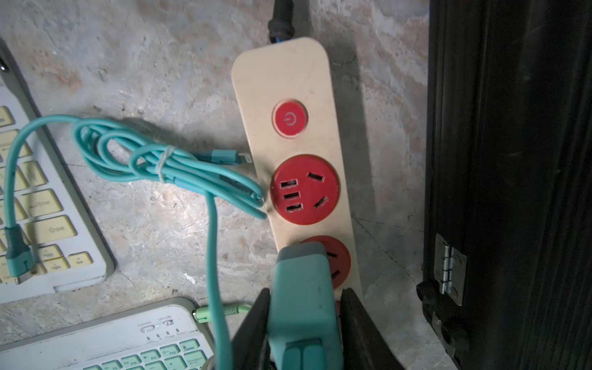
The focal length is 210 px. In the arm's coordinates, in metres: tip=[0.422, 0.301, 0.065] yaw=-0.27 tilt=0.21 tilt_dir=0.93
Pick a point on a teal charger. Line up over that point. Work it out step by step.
Teal charger: pixel (303, 326)
Spot straight below the gripper: (302, 301)
Gap right in the picture ≈ -0.001 m
Gap up in the picture ≈ 0.007 m (as if seen from straight overhead; perspective puts the point's pixel below the landing spot)
Picture right, in the arm's axes = (cos(yaw), sin(yaw)) = (cos(-0.27), sin(-0.27)) = (0.964, -0.267)
Picture up, in the arm's axes = (-sin(yaw), cos(yaw)) = (0.267, 0.964)
Move = gap right × picture right + gap up × picture up = -0.001 × (0.964, -0.267) + 0.007 × (0.267, 0.964) = (0.001, 0.007) m
New position = tip + move = (0.422, 0.301) + (0.001, 0.007) = (0.423, 0.308) m
Length of the move = √(0.001² + 0.007²) = 0.007 m
Lined up already (within 0.02 m)? 0.007 < 0.02, so yes
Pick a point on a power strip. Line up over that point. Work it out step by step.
Power strip: pixel (280, 73)
Spot straight below the gripper: (302, 301)
Gap right in the picture ≈ -0.009 m
Gap up in the picture ≈ 0.095 m
Picture right, in the arm's axes = (cos(yaw), sin(yaw)) = (cos(-0.27), sin(-0.27)) = (0.964, -0.267)
Picture up, in the arm's axes = (-sin(yaw), cos(yaw)) = (0.267, 0.964)
Move = gap right × picture right + gap up × picture up = -0.009 × (0.964, -0.267) + 0.095 × (0.267, 0.964) = (0.017, 0.094) m
New position = tip + move = (0.422, 0.301) + (0.017, 0.094) = (0.439, 0.395) m
Length of the move = √(0.017² + 0.094²) = 0.096 m
Lined up already (within 0.02 m)? 0.096 ≥ 0.02, so no
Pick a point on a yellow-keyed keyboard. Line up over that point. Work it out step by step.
Yellow-keyed keyboard: pixel (72, 261)
Spot straight below the gripper: (302, 301)
Gap right in the picture ≈ -0.155 m
Gap up in the picture ≈ -0.013 m (as if seen from straight overhead; perspective puts the point's pixel above the landing spot)
Picture right, in the arm's axes = (cos(yaw), sin(yaw)) = (cos(-0.27), sin(-0.27)) = (0.964, -0.267)
Picture up, in the arm's axes = (-sin(yaw), cos(yaw)) = (0.267, 0.964)
Move = gap right × picture right + gap up × picture up = -0.155 × (0.964, -0.267) + (-0.013) × (0.267, 0.964) = (-0.153, 0.029) m
New position = tip + move = (0.422, 0.301) + (-0.153, 0.029) = (0.269, 0.330) m
Length of the move = √((-0.153)² + 0.029²) = 0.156 m
Lined up already (within 0.02 m)? 0.156 ≥ 0.02, so no
